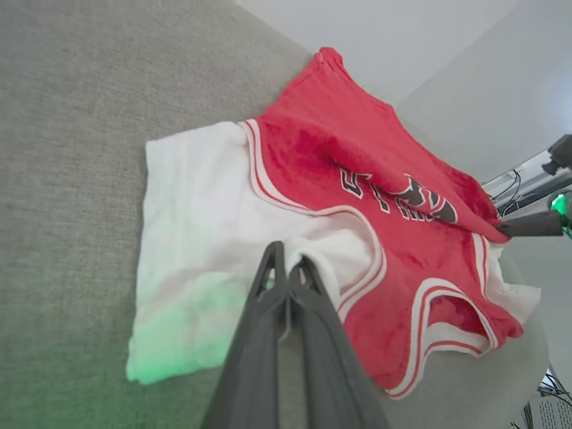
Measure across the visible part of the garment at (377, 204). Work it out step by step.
Real span ≈ 27.3 cm
Edge pixels: (298, 76), (469, 352)
Span in the image = sqrt((469 - 298)^2 + (352 - 76)^2) = 325 px
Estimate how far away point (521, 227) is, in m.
0.358
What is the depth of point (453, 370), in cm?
22.4
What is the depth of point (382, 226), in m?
0.229
